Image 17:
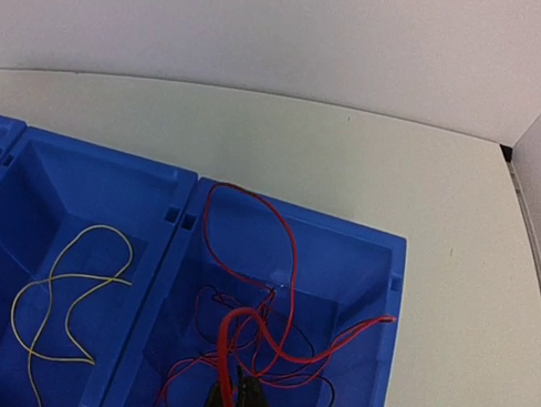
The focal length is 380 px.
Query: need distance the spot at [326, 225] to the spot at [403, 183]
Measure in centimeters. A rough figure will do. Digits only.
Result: 22
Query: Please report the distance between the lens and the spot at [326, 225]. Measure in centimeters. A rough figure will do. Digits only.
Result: 25
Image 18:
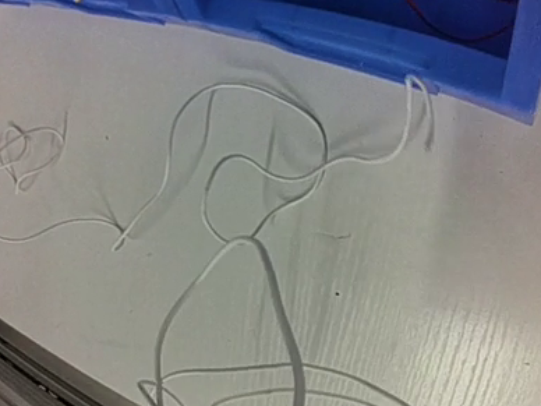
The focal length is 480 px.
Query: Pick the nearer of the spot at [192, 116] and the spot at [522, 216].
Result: spot at [522, 216]
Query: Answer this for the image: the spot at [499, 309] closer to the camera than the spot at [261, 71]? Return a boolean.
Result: true
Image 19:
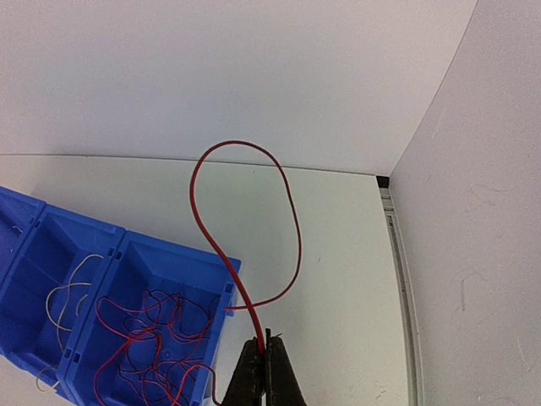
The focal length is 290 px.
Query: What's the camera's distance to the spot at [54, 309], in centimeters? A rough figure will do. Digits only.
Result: 36
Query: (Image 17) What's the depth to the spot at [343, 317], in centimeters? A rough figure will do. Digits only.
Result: 32
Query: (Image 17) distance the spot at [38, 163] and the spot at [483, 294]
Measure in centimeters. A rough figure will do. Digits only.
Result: 46
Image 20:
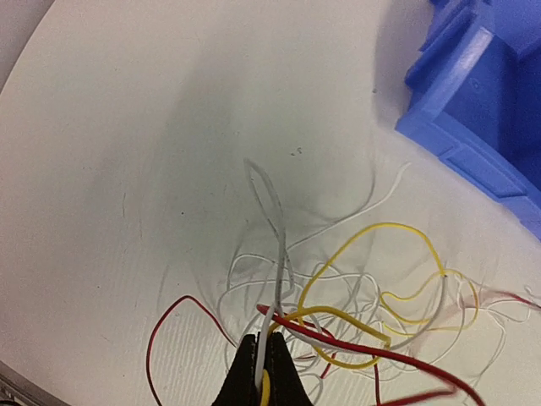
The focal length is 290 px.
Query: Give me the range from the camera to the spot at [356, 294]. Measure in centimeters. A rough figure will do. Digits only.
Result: 19
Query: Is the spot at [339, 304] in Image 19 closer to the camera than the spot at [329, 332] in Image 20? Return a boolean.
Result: false
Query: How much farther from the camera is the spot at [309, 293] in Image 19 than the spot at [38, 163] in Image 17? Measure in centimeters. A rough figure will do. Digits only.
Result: 16
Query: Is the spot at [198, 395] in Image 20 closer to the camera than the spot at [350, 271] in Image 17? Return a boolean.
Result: true
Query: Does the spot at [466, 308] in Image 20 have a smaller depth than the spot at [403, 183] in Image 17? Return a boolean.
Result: true
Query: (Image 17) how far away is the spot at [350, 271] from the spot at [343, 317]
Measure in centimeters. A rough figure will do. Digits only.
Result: 5
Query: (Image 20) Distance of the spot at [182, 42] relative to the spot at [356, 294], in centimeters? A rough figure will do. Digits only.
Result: 24
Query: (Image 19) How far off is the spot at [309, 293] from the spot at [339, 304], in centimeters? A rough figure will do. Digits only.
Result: 5
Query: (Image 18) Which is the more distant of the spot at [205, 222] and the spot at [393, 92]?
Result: spot at [205, 222]
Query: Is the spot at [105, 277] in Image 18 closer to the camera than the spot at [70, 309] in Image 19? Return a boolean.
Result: true
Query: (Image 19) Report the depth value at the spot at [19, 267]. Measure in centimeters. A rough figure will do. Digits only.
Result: 29
